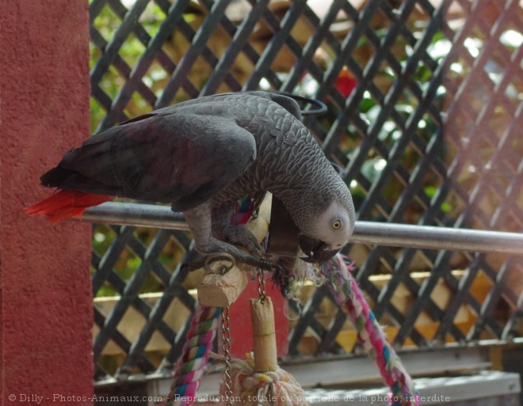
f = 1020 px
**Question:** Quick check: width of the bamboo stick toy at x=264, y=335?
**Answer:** 20 mm

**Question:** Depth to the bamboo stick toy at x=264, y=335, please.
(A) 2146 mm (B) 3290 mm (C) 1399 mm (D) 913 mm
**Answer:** (D)

